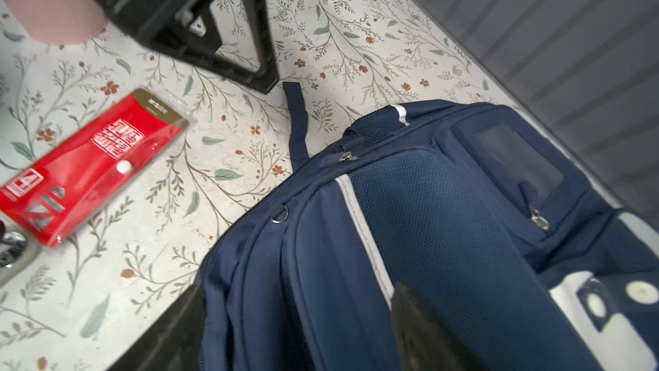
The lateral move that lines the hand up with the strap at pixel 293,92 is one centimetre left.
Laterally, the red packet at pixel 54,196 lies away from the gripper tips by twenty-two centimetres left.
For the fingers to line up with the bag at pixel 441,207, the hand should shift ten centimetres right.
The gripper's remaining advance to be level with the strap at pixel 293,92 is twenty-nine centimetres.
